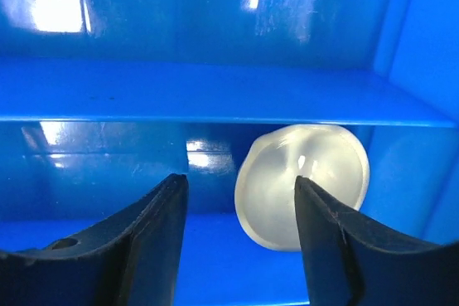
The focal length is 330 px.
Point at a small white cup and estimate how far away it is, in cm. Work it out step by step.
Pixel: (325, 153)
Edge pixels: (239, 221), (357, 139)
Size in pixels = √((357 - 239)² + (221 - 139)²) = 144 px
True size ≈ 6.4 cm
Depth = focal length · true size / size in pixels = 330 · 6.4 / 144 = 14.7 cm
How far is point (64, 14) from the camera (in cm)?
12.3
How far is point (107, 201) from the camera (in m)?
0.164
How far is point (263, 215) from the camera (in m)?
0.153
